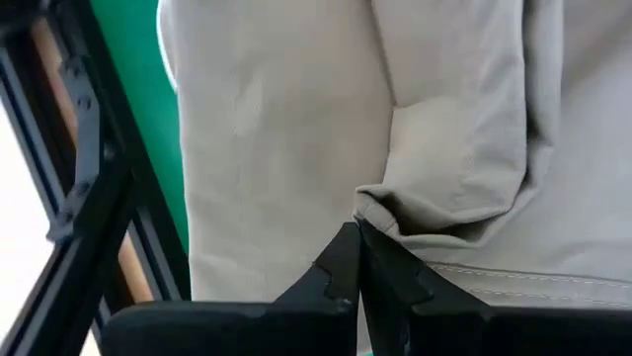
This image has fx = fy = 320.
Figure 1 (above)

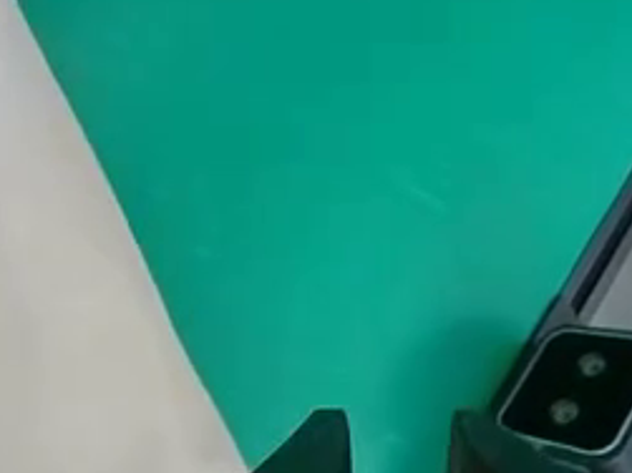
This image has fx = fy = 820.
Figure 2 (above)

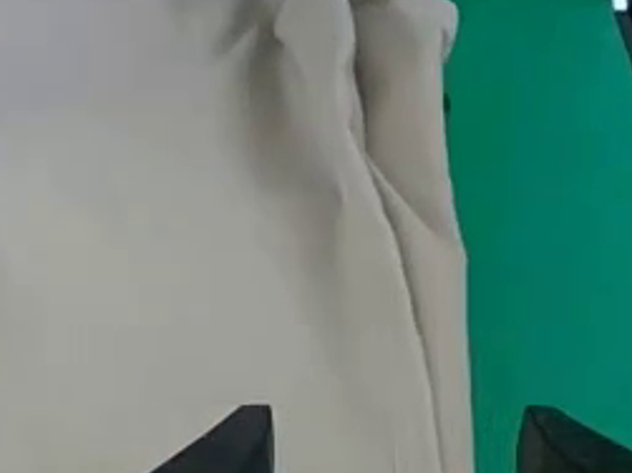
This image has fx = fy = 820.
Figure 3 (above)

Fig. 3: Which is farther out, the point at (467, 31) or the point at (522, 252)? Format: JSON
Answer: {"result": "point at (467, 31)"}
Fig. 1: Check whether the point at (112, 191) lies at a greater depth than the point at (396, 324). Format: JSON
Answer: {"result": true}
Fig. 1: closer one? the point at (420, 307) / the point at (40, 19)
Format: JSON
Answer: {"result": "point at (420, 307)"}
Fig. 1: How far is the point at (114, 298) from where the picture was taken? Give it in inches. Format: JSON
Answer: {"result_in": 8.7}
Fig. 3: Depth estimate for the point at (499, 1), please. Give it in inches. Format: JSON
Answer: {"result_in": 15.3}
